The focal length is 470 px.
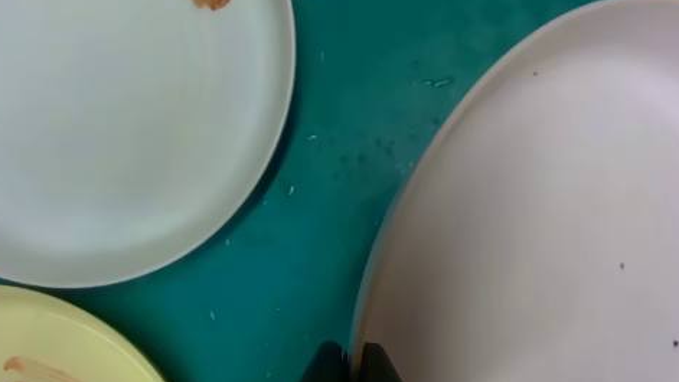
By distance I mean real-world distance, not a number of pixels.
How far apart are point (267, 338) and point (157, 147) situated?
94mm

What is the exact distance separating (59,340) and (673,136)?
24.4 cm

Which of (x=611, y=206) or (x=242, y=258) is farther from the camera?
(x=242, y=258)

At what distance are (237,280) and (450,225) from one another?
0.11m

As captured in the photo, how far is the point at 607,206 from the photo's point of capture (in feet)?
0.46

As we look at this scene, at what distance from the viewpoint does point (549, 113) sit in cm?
13.1

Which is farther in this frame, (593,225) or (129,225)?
(129,225)

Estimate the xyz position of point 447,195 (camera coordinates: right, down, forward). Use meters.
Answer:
(0.028, 0.001, 0.121)

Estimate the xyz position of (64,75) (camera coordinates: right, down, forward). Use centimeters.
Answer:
(-11.8, -5.0, 20.4)

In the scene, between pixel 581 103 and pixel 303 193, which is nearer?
pixel 581 103

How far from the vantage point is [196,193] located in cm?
20.1

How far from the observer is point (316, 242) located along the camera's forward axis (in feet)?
0.66

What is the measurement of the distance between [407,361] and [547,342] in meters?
0.05

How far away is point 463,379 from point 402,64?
0.13m

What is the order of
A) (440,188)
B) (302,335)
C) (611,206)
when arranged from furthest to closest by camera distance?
(302,335), (611,206), (440,188)

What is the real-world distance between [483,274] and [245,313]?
0.373ft

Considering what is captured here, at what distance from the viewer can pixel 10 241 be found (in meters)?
0.20

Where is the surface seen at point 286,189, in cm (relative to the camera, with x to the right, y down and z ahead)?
(-2.3, 0.0, 20.3)

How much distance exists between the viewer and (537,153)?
0.432 ft

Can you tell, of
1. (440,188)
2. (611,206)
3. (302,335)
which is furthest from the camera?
(302,335)

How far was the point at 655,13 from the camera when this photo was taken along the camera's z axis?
0.385 feet

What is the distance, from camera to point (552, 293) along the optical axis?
13.3 centimetres

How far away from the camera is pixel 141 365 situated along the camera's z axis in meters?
0.19
